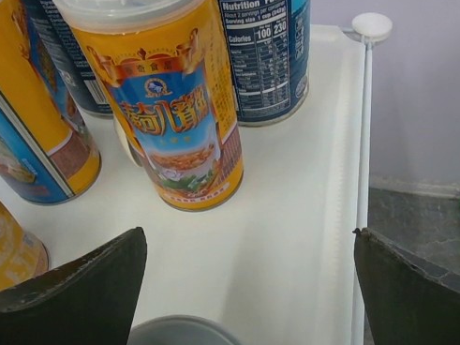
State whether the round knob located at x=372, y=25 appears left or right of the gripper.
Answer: right
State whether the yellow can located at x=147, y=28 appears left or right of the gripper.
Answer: left
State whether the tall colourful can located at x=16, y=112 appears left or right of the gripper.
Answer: left
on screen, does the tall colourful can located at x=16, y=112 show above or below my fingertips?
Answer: above
